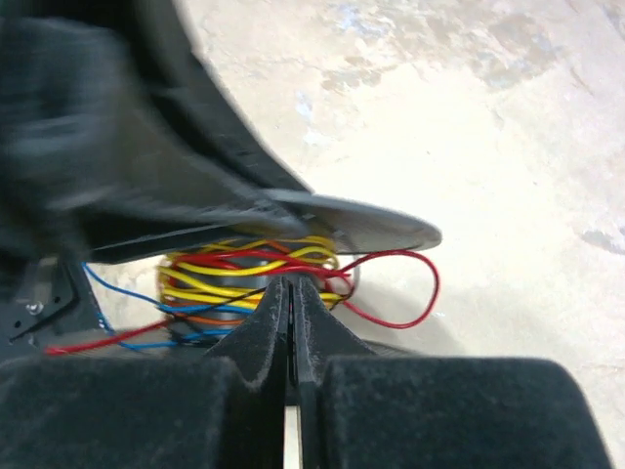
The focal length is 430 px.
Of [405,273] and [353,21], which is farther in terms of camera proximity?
[353,21]

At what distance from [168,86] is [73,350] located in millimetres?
337

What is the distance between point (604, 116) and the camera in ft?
1.20

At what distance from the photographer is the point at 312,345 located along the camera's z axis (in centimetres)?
8.5

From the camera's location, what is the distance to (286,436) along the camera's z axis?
0.07 metres

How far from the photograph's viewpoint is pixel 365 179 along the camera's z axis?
37.7 cm

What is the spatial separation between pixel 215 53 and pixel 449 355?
383 mm

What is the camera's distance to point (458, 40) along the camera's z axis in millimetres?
419

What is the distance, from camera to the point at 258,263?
18.7 cm

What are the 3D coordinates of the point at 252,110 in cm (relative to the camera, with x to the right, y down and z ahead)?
(-6.1, -12.3, 42.4)

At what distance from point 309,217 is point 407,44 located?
339 mm

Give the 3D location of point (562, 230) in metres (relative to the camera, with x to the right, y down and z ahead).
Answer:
(0.195, -0.003, 0.336)

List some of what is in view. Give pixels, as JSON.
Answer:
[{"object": "wound cables", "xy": [227, 266]}]

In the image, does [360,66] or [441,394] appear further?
[360,66]

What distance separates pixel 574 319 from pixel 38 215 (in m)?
0.34

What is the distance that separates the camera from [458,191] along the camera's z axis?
36.1 cm

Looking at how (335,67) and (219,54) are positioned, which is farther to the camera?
(219,54)

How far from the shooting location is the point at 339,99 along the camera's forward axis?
414 millimetres
